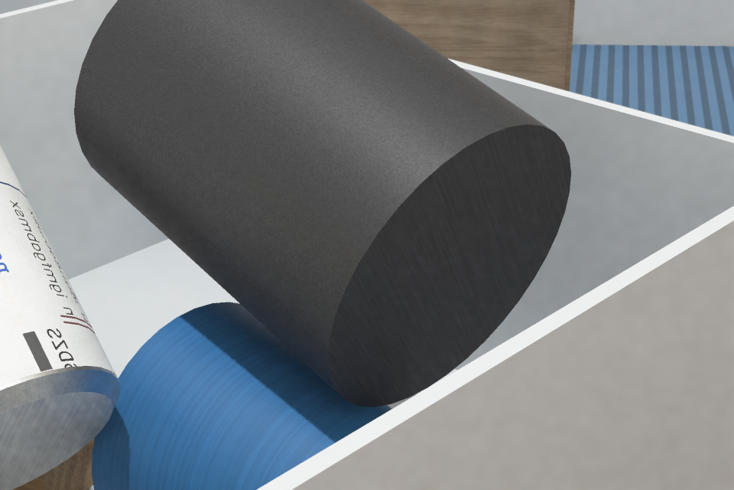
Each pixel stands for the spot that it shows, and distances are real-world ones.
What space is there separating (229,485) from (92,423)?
4.1 centimetres

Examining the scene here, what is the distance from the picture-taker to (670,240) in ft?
1.377

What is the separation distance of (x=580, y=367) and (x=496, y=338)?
0.583 feet

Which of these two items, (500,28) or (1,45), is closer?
(1,45)

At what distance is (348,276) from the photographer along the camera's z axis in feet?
1.038

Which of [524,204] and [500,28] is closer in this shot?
[524,204]

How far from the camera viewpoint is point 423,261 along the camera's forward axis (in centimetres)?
33.6

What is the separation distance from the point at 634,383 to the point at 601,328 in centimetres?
2.8

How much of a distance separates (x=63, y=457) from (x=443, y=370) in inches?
4.22

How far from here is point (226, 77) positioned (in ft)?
1.130

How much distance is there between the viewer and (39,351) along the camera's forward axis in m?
0.330

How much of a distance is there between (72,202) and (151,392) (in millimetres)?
212

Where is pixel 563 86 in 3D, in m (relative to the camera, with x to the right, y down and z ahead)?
(0.310, -0.250, 2.148)

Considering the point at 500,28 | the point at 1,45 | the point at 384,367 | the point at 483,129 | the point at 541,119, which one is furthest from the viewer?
the point at 500,28

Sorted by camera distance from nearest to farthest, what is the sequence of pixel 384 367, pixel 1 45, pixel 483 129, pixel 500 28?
pixel 483 129 → pixel 384 367 → pixel 1 45 → pixel 500 28

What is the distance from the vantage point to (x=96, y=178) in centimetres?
56.9

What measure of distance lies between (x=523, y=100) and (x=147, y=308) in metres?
0.191

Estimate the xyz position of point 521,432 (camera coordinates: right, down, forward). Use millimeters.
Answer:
(34, 41, 297)

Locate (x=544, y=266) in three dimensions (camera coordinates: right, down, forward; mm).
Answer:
(60, 7, 459)

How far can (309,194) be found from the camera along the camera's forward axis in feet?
1.065

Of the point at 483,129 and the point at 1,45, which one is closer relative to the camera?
the point at 483,129

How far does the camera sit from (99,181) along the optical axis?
0.571 m

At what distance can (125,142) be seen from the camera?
365mm
